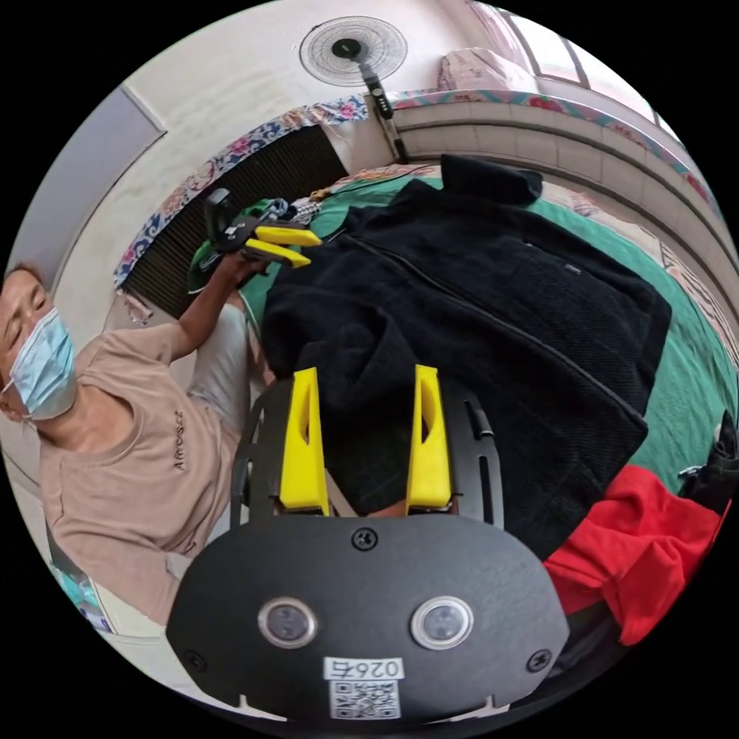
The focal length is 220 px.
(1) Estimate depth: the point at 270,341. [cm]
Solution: 36.3 cm
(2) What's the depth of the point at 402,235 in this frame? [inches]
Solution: 18.5 in
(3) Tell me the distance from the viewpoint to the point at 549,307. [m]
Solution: 0.258 m
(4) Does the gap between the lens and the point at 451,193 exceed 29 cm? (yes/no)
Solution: yes
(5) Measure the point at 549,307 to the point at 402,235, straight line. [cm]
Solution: 37.6 cm
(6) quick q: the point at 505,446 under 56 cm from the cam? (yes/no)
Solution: yes
